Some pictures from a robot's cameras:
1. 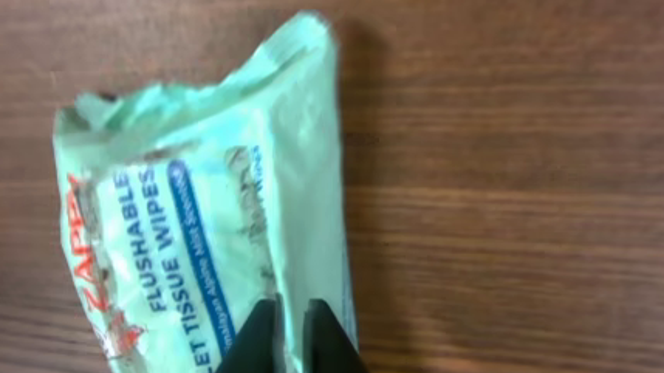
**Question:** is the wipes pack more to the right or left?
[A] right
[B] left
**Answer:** B

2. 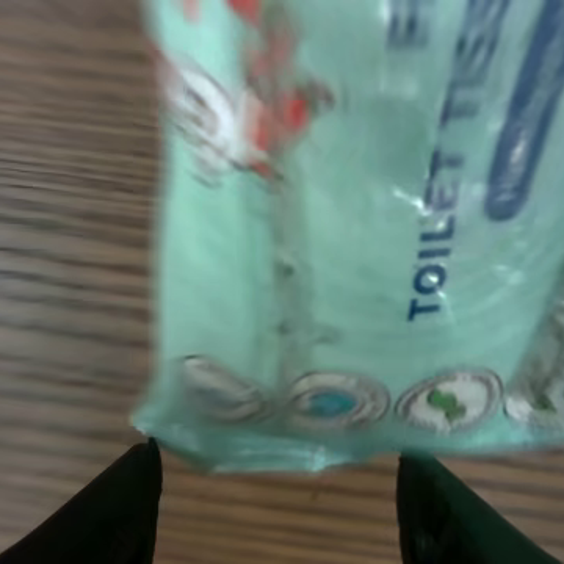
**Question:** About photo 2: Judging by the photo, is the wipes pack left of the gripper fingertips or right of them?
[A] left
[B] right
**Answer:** B

